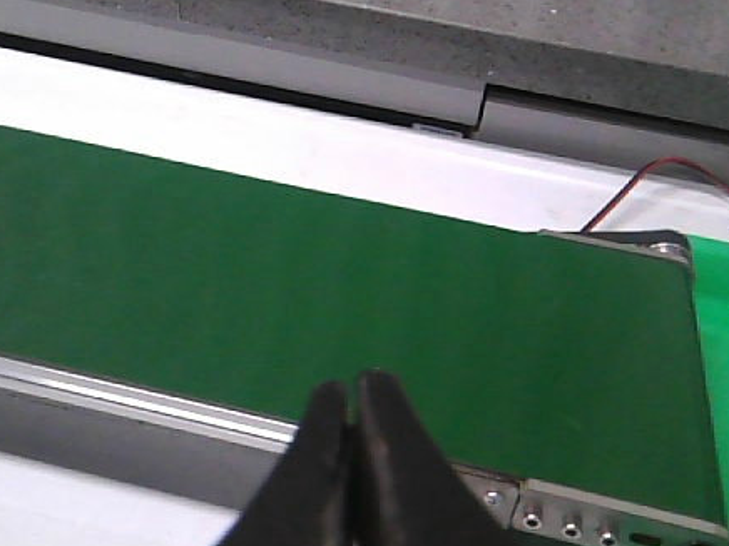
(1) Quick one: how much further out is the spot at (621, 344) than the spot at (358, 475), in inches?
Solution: 11.3 in
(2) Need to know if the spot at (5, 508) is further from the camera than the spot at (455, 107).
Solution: no
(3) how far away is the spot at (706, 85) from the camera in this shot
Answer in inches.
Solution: 21.1 in
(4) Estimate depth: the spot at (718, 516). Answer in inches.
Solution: 12.5 in
